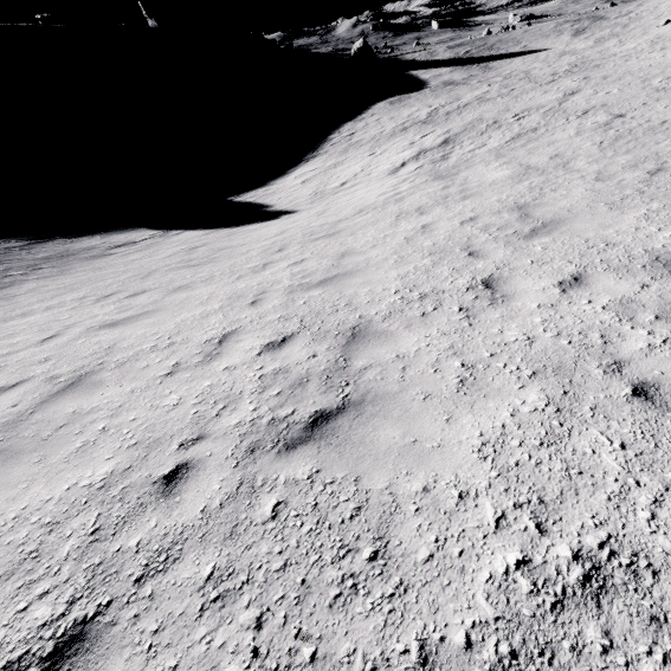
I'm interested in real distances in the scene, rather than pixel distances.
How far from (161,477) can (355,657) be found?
2258 mm

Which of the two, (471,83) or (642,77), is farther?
(471,83)

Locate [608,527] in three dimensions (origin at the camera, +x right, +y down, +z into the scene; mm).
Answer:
(1677, 1173, 2313)

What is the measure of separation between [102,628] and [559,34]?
224ft

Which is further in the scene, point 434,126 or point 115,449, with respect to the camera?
point 434,126

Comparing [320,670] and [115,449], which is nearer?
[320,670]

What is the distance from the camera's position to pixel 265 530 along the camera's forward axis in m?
2.81

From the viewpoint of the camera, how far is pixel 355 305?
609cm

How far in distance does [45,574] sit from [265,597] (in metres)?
1.74

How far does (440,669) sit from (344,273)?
253 inches

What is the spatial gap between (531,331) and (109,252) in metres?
17.5

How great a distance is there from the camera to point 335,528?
8.94ft

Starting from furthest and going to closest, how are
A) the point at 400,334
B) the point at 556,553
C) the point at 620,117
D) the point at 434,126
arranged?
the point at 434,126, the point at 620,117, the point at 400,334, the point at 556,553

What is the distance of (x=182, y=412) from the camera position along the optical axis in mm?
4360

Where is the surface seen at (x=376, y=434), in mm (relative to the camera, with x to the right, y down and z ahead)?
(381, 905, 3468)

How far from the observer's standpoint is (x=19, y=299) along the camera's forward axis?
1125 cm

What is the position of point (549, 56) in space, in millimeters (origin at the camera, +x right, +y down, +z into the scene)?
(23395, -30496, 40520)

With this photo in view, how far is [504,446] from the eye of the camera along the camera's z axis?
9.92 feet

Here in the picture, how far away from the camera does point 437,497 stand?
2790 millimetres

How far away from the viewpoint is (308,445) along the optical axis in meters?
3.51

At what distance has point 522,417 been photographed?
10.6ft

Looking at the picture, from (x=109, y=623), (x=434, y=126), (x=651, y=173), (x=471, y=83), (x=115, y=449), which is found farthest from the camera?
(x=471, y=83)

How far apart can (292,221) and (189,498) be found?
42.9 feet
